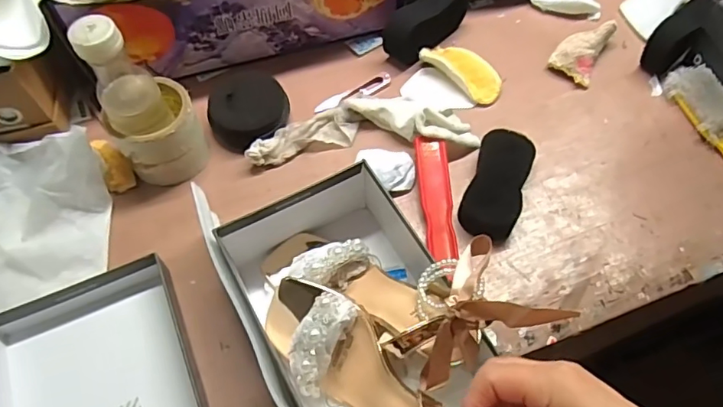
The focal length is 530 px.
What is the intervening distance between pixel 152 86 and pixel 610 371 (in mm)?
844

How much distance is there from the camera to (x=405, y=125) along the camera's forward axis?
0.612 meters

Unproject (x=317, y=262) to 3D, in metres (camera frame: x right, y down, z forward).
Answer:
(-0.040, 0.054, 0.494)

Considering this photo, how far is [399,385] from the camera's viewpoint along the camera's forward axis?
1.379 ft

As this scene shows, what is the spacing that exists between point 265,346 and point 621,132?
0.486m

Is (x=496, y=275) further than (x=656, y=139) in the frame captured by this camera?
No

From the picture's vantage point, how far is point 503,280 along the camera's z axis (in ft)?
1.763

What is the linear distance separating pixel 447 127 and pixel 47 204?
442 millimetres

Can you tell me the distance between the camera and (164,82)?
0.572 metres

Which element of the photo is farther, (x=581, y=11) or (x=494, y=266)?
(x=581, y=11)

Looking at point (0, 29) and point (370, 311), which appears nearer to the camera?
point (370, 311)

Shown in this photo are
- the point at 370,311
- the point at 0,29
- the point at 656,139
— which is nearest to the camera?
the point at 370,311

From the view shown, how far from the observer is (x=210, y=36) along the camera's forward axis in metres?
0.642

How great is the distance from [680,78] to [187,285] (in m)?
0.624

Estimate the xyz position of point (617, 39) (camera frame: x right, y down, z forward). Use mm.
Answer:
(347, -222, 700)

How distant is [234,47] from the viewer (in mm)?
670

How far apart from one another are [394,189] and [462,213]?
80 millimetres

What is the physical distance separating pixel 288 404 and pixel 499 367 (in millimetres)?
188

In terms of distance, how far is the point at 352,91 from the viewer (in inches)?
25.98

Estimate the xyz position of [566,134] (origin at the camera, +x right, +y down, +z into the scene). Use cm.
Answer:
(25.0, -8.4, 63.2)

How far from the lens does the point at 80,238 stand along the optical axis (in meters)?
0.573

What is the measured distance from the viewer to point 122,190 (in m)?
0.604

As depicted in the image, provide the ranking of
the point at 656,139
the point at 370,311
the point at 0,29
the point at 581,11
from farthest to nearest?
1. the point at 581,11
2. the point at 656,139
3. the point at 0,29
4. the point at 370,311
